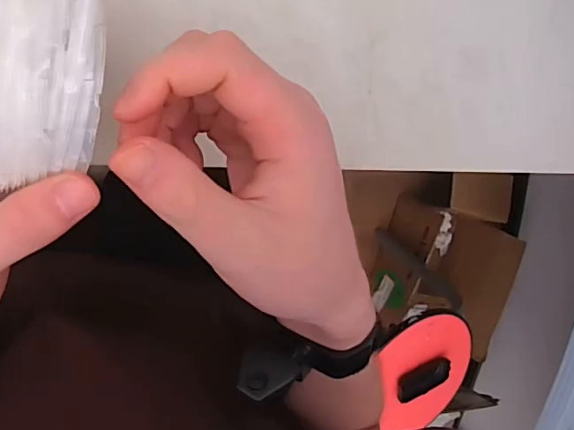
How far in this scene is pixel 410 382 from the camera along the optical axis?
35.88 inches

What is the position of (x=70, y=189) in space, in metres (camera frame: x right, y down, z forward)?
(-0.074, -0.009, 0.176)

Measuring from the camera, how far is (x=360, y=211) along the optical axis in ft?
4.54

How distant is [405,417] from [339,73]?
2.540 feet

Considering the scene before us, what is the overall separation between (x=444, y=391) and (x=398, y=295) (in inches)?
13.10

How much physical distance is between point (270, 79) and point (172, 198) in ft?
0.18

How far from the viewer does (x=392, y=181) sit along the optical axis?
1.34m

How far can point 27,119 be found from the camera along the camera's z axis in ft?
0.51

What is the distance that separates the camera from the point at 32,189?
6.85 inches

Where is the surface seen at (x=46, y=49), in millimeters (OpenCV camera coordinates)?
(-72, -51, 149)

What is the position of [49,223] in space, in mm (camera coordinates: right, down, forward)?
(-83, 4, 176)

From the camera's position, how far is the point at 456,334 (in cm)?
95.3

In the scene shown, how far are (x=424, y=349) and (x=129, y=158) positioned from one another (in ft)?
2.76

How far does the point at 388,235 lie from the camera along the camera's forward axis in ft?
4.45

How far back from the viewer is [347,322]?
0.26 m

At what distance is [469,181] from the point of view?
3.895ft
